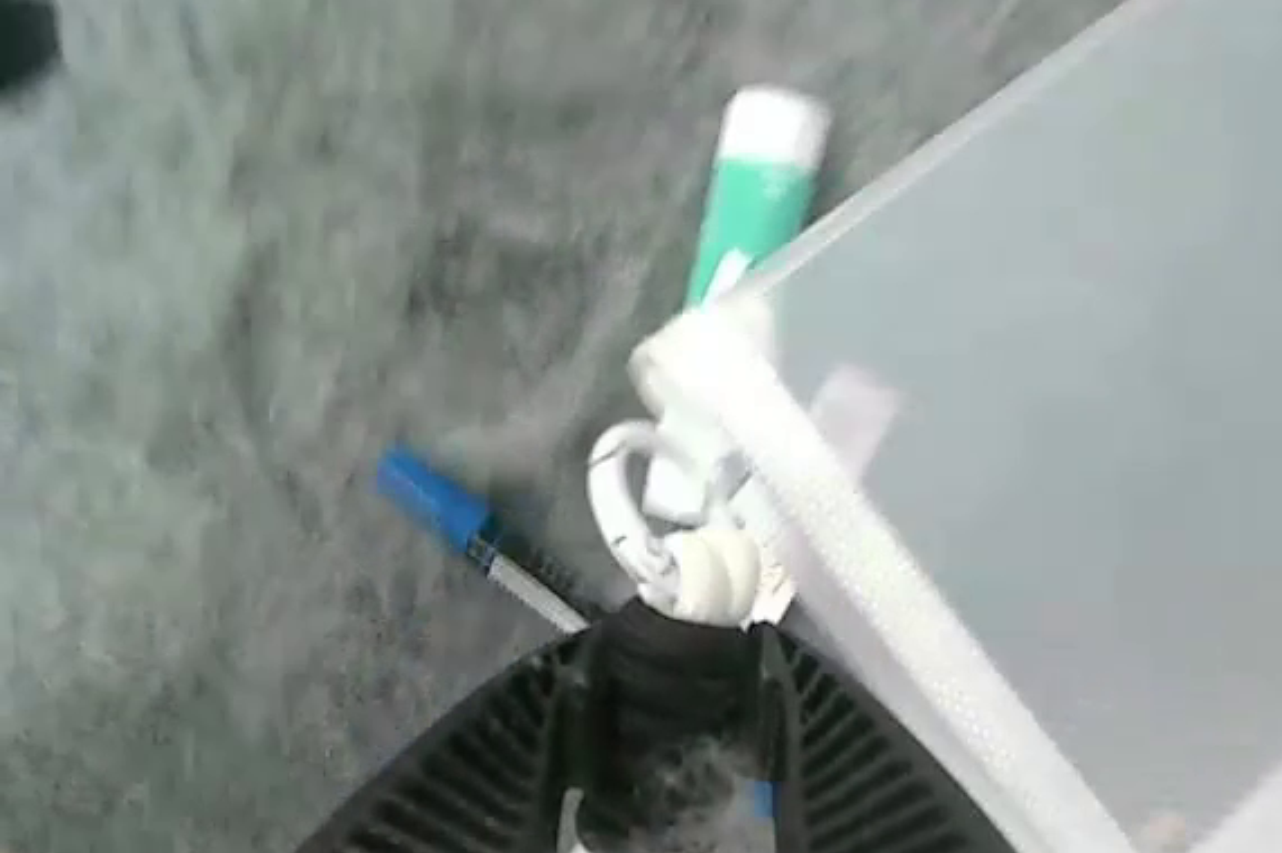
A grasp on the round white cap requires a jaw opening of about 2 cm.
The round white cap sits 20 cm from the camera.
